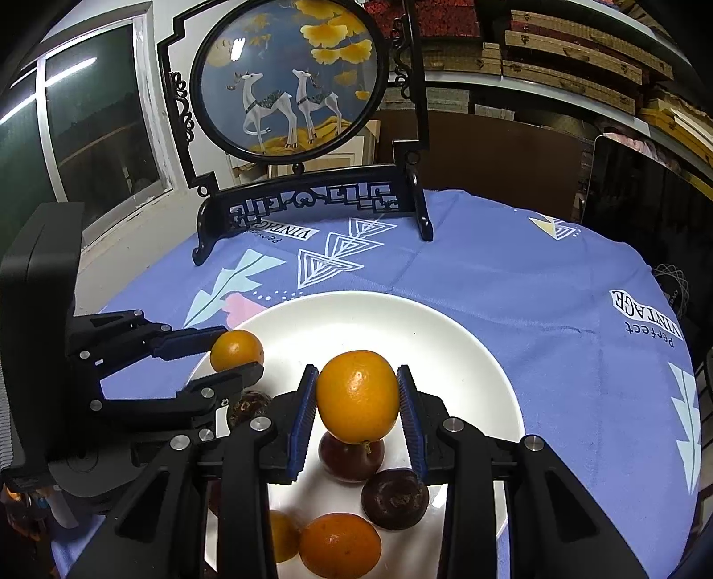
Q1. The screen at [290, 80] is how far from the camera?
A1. Looks like 0.288 m.

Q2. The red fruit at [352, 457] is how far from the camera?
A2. Looks like 0.139 m.

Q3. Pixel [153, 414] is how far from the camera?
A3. Looks like 0.090 m.

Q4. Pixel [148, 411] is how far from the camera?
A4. Looks like 0.089 m.

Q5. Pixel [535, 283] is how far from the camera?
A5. Looks like 0.284 m.

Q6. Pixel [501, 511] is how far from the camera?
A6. Looks like 0.107 m.

